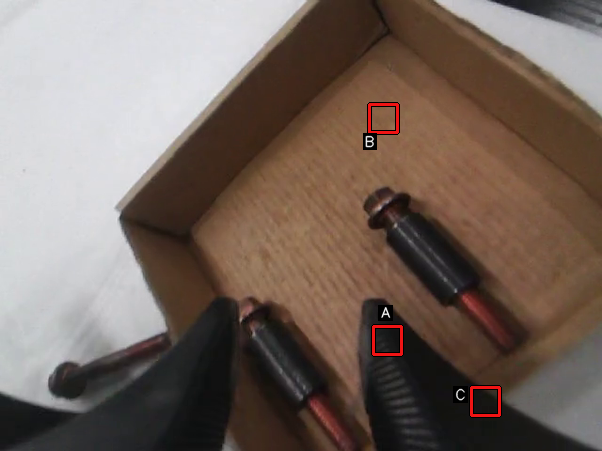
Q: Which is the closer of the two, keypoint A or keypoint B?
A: Keypoint A
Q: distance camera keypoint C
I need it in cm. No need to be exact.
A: About 7 centimeters
